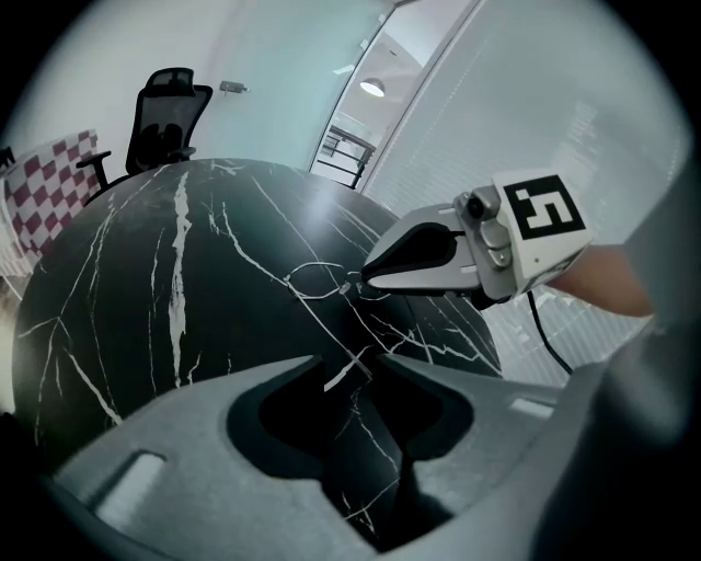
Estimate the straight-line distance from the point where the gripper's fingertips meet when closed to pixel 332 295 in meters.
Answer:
0.085

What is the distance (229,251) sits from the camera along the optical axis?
16.1cm

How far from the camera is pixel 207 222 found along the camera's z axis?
0.561 feet

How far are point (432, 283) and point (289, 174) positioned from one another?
46.8 centimetres

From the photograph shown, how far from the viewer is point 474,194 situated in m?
0.110

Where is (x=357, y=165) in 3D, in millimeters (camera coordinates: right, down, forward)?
(105, -1422, 1897)

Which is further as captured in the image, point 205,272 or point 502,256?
point 205,272

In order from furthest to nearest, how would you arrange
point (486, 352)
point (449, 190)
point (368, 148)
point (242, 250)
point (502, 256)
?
point (368, 148) → point (449, 190) → point (486, 352) → point (242, 250) → point (502, 256)

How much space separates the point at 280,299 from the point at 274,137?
5.229ft

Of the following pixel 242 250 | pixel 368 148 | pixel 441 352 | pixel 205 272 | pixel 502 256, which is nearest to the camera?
pixel 502 256

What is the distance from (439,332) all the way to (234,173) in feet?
1.655

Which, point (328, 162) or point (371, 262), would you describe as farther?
point (328, 162)

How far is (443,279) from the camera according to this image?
0.436 feet

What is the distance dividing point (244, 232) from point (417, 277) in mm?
210

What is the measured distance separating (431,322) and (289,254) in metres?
0.218

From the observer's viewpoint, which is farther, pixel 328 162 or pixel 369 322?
pixel 328 162

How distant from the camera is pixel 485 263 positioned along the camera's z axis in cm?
11.6

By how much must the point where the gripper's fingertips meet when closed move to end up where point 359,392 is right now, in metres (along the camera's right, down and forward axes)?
(0.001, 0.044, 0.012)

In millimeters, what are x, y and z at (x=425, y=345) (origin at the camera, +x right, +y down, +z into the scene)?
(96, 87, 189)

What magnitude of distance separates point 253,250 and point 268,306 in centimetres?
7.9

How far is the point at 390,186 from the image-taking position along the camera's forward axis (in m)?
0.669

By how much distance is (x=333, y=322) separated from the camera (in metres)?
0.160

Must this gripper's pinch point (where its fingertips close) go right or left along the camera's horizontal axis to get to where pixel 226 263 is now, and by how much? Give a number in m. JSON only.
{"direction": "left", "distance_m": 0.137}

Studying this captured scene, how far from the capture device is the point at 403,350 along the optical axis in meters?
0.171

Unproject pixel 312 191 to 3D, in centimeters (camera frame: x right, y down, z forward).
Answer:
(-9.2, -21.5, 38.5)

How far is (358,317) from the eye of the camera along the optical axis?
17.8 cm

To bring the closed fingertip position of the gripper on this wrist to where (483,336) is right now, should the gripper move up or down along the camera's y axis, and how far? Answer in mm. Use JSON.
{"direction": "down", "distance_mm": 67}
